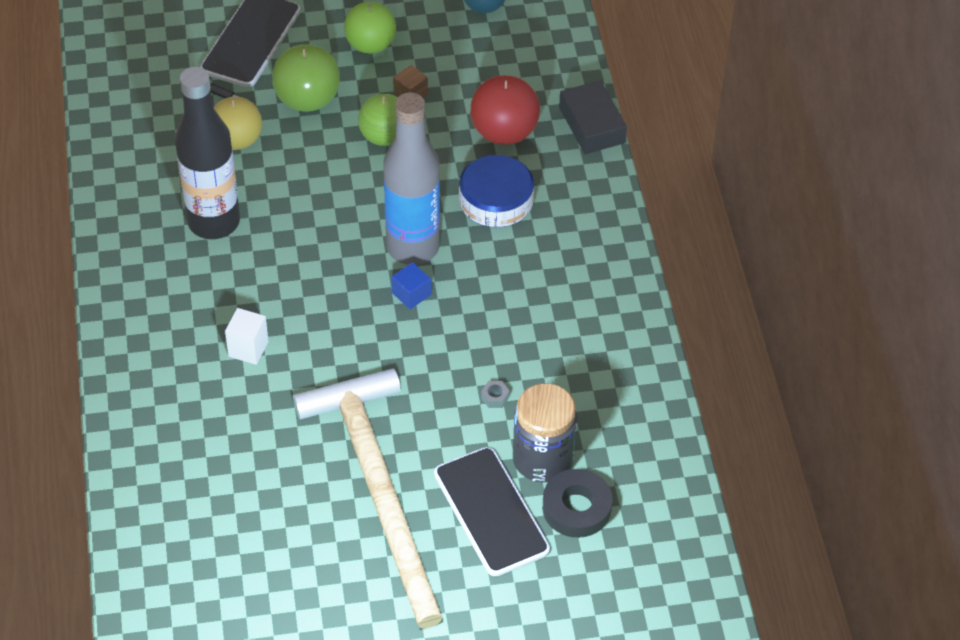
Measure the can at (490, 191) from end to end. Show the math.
True size ≈ 8.3 cm
Opposite edges: (459, 191), (533, 191)
Size in pixels = 533 − 459 = 74 px
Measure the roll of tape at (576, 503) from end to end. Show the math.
True size ≈ 7.0 cm
Opposite edges: (542, 503), (611, 503)
Size in pixels = 611 − 542 = 69 px
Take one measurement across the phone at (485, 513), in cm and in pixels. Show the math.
True size ≈ 6.8 cm
Opposite edges: (463, 526), (520, 495)
Size in pixels = √((520 − 463)² + (526 − 495)²) = 65 px
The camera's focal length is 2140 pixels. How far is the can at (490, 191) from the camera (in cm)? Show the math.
Depth = focal length × true size ÷ size in pixels = 2140 × 8.3 ÷ 74 = 240.0 cm
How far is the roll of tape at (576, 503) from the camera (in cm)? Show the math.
Depth = focal length × true size ÷ size in pixels = 2140 × 7.0 ÷ 69 = 217.1 cm
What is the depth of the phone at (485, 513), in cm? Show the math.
Depth = focal length × true size ÷ size in pixels = 2140 × 6.8 ÷ 65 = 223.9 cm
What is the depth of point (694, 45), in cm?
381.5
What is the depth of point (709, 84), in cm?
375.8
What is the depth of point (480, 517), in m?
2.174
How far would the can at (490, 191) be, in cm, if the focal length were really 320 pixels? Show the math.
Depth = focal length × true size ÷ size in pixels = 320 × 8.3 ÷ 74 = 35.9 cm
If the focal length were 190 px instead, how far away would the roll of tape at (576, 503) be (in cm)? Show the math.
Depth = focal length × true size ÷ size in pixels = 190 × 7.0 ÷ 69 = 19.3 cm
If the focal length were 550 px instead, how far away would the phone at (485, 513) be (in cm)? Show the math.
Depth = focal length × true size ÷ size in pixels = 550 × 6.8 ÷ 65 = 57.5 cm
